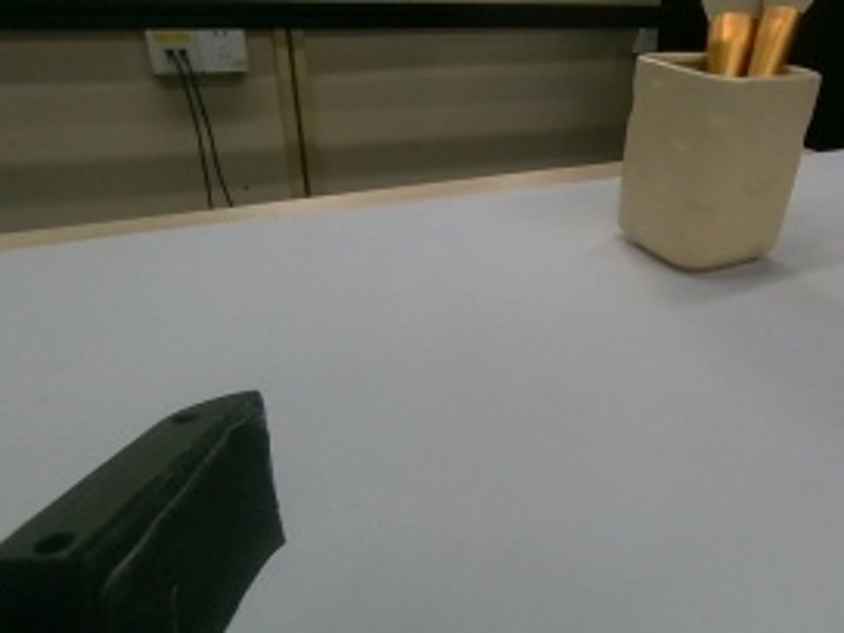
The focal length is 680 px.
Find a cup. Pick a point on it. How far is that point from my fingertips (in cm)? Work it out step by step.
Where the fingertips would meet: pixel (576, 417), depth ≈ 11.4 cm
Cup: pixel (721, 159), depth ≈ 35.6 cm
Forward = object depth − fingertip depth = 35.6 − 11.4 = 24.2 cm
Right of the fingertips ≈ 9.7 cm
Down from the fingertips ≈ -12.0 cm
Distance = √(forward² + right² + down²) = √(24.2² + 9.7² + (-12.0)²) = 28.7 cm
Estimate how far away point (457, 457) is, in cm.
25.0
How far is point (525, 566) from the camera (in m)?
0.209
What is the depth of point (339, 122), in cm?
148.0
